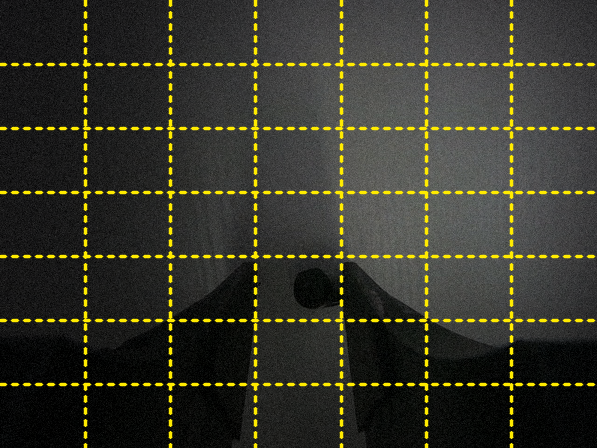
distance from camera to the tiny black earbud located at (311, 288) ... 14 centimeters
